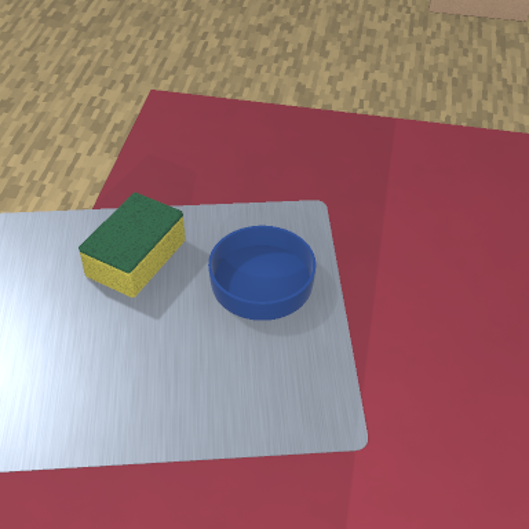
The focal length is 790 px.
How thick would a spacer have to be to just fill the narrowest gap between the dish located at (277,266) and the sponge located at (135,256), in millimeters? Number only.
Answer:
40
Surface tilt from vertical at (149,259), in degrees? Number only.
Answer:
2
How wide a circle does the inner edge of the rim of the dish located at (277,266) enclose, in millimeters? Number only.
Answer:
90
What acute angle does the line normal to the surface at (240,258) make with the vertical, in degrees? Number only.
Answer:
1
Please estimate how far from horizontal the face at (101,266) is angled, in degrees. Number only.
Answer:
88
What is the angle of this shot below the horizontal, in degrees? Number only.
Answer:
47
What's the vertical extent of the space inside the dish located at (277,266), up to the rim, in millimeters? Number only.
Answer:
22
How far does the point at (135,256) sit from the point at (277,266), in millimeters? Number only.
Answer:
132
